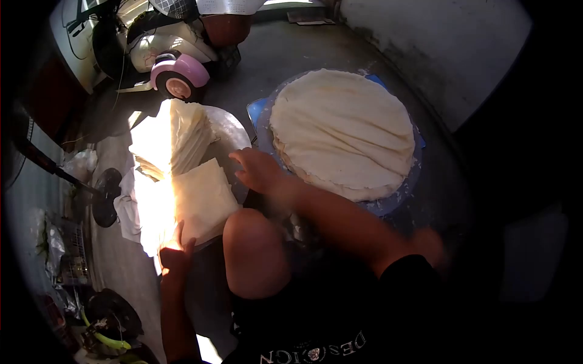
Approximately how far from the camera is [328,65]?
4.252 ft

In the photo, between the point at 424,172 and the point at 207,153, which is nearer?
the point at 207,153

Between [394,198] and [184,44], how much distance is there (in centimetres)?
127.1

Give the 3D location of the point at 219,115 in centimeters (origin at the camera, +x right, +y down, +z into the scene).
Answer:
(-28.2, -22.5, 68.0)

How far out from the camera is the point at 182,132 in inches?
18.30

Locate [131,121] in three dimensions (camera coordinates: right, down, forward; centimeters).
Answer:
(-124.1, -40.0, 103.0)

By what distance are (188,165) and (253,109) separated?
0.296 meters

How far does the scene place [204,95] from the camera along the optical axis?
3.676 feet

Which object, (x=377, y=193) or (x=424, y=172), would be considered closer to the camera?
(x=377, y=193)

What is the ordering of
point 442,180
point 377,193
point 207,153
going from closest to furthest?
point 377,193 → point 207,153 → point 442,180

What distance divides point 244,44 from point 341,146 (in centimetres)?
154.8

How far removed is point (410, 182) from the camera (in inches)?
21.93

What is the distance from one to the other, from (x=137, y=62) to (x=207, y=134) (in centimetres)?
96.5

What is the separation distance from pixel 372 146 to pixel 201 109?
1.765 feet

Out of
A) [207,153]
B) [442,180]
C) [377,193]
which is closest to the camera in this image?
[377,193]

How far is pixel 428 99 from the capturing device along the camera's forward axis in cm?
115.3

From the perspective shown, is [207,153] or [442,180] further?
[442,180]

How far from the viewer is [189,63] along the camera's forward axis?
0.754 m

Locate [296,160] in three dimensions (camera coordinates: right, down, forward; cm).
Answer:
(1.6, -3.2, 53.0)

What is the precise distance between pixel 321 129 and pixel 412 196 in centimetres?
71.8

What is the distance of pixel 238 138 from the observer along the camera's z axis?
0.648 metres

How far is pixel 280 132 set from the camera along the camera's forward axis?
55.2cm

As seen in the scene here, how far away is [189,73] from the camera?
0.774m
